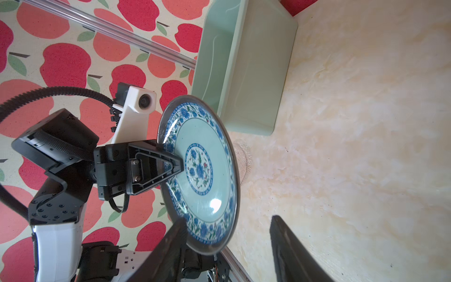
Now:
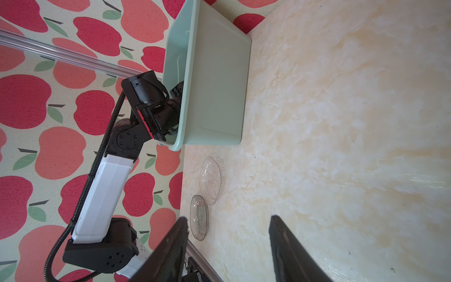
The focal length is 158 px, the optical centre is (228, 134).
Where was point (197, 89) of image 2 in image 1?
[238, 74]
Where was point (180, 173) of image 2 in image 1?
hidden
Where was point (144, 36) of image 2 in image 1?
[182, 12]
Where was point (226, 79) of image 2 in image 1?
[268, 65]
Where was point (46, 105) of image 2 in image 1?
[86, 75]
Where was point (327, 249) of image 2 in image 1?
[363, 256]
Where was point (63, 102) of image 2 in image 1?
[100, 74]
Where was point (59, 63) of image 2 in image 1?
[98, 34]
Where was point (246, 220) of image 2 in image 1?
[271, 211]
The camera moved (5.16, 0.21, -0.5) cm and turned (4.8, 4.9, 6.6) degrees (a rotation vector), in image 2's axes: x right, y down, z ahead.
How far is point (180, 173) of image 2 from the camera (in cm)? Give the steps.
Same point in image 1: hidden, so can't triangulate
Depth by eye ≈ 87.7 cm
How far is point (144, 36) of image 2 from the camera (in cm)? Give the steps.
Same point in image 1: (182, 12)
Lens distortion: small, but non-square pixels can throw off triangulation
Depth by eye ≈ 56.3 cm
